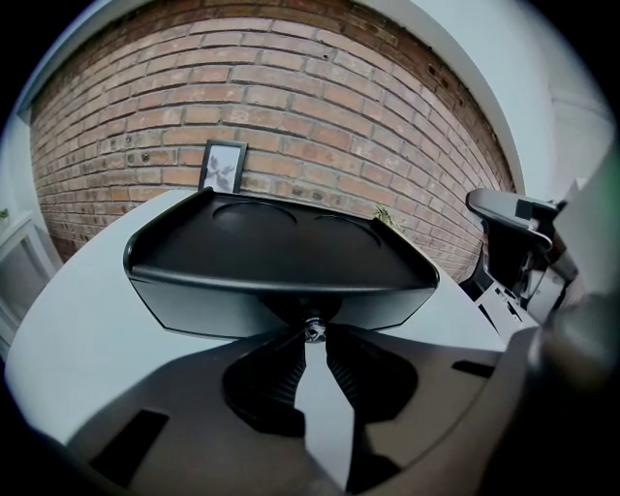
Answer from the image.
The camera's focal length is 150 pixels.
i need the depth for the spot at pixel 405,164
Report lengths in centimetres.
40.1 cm.
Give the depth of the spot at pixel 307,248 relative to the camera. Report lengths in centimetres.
12.2 cm.
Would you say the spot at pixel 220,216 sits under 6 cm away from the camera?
Nope.
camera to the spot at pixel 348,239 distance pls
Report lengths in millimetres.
148 mm.
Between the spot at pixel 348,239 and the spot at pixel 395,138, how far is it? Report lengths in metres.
0.448 m.
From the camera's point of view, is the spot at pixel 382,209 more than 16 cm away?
Yep.
